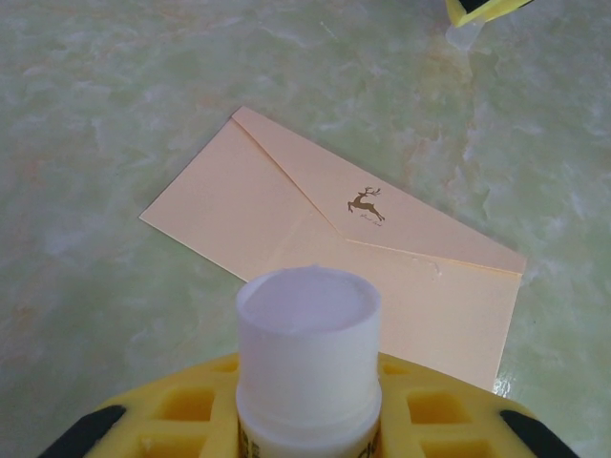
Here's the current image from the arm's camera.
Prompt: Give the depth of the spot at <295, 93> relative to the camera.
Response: About 28.4 cm.

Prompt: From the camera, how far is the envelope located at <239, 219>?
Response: About 22.7 cm.

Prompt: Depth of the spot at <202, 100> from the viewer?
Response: About 26.7 cm.

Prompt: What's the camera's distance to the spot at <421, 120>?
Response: About 29.2 cm.

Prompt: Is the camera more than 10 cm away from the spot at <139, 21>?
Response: Yes.

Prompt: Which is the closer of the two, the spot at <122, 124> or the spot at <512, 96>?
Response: The spot at <122, 124>.

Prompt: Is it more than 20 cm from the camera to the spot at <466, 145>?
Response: Yes.

